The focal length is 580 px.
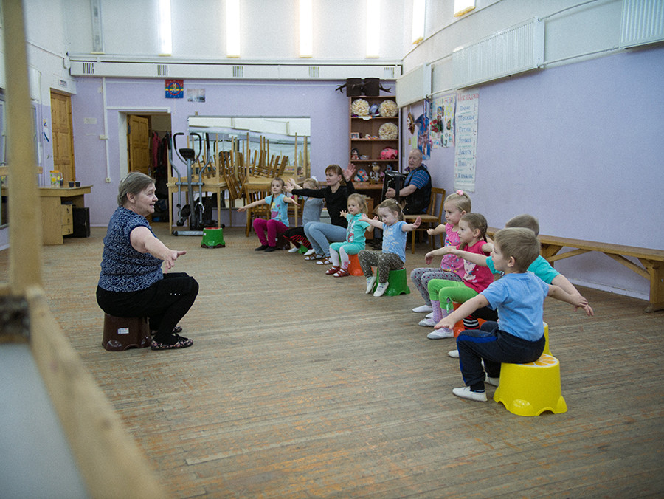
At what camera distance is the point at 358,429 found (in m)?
2.56

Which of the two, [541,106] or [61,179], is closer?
[541,106]

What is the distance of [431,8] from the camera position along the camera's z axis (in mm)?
8727

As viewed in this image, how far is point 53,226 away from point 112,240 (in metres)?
5.84

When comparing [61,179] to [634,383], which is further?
[61,179]

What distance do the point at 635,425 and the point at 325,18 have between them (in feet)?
32.1

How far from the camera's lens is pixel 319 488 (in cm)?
207

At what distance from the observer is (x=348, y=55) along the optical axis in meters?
10.9

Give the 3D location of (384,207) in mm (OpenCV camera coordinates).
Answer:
(460, -375, 5086)

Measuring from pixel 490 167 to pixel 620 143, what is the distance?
2135mm

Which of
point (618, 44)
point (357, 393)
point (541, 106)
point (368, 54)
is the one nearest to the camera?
point (357, 393)

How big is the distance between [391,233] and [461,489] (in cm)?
325

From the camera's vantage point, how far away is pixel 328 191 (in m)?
7.31

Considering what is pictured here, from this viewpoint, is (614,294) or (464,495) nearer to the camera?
(464,495)

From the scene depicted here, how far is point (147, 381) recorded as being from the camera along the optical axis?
3.14 metres

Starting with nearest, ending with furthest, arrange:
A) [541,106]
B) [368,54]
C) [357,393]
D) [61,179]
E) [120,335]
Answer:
1. [357,393]
2. [120,335]
3. [541,106]
4. [61,179]
5. [368,54]

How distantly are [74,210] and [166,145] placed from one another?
3732 millimetres

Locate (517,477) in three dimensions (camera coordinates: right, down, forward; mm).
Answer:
(694, 851, 2152)

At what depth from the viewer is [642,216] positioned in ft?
16.4

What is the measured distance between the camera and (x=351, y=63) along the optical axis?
35.5 feet

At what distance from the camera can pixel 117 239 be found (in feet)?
11.2

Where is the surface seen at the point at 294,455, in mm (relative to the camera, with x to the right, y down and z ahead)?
(-150, 827, 2316)

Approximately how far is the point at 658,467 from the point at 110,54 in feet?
36.2
